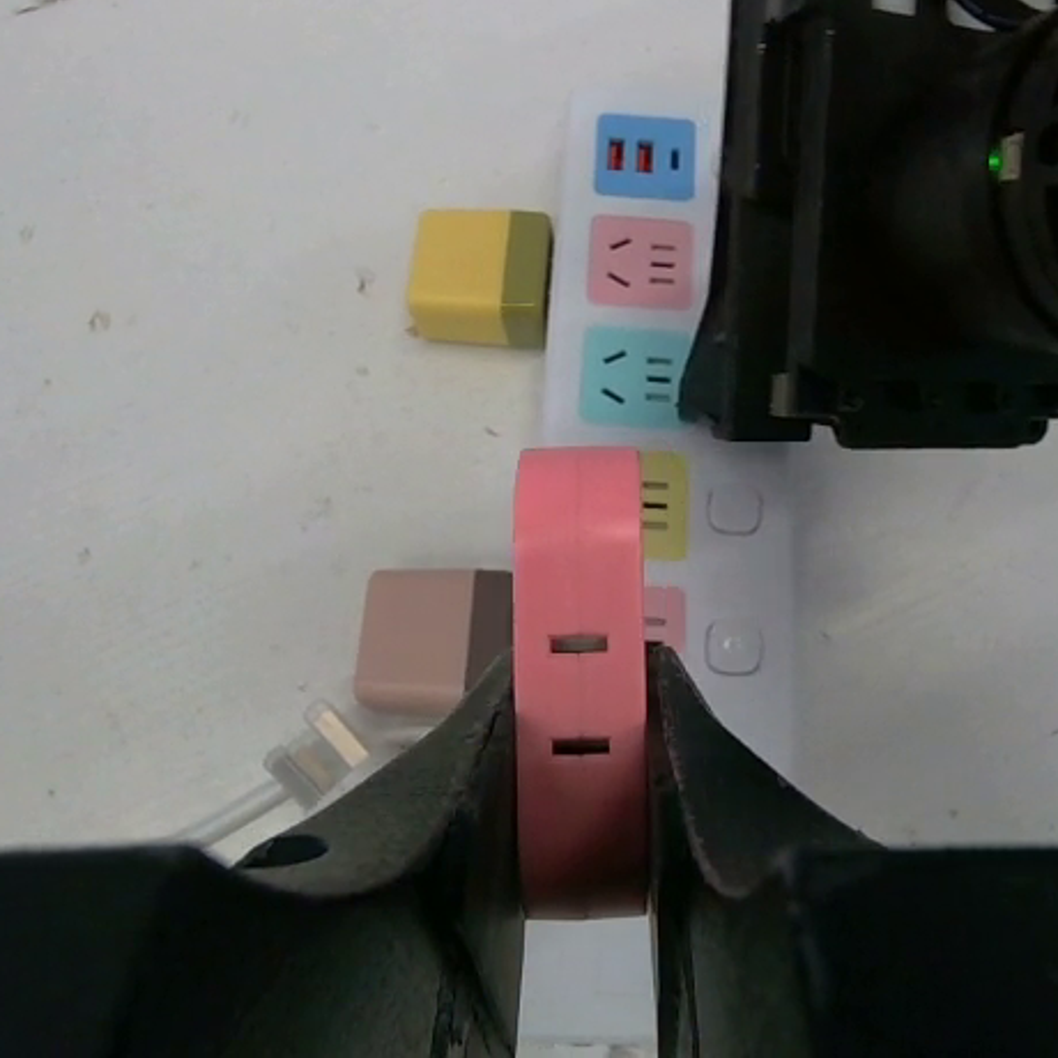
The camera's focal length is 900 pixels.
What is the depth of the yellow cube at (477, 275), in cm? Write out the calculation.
True span: about 4.4 cm
Edges: (411, 272), (547, 280)
Span in the image = sqrt((547 - 411)^2 + (280 - 272)^2) = 136 px
Depth = focal length * true span / span in the image = 900 * 4.4 / 136 = 29.1 cm
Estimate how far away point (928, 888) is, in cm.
3.3
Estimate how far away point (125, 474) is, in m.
0.29
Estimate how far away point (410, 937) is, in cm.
6.4
